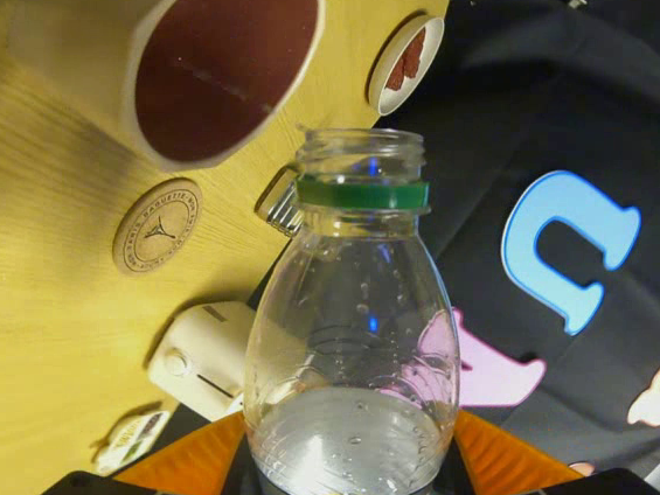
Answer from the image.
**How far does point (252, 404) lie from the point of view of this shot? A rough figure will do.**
10 cm

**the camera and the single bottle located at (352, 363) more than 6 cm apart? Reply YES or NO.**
YES

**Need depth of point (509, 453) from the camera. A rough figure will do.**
9 cm

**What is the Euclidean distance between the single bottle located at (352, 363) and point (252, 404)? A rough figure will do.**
3 cm

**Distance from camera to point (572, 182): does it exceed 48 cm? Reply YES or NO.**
YES

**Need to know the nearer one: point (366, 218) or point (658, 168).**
point (366, 218)

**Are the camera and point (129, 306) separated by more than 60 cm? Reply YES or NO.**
NO

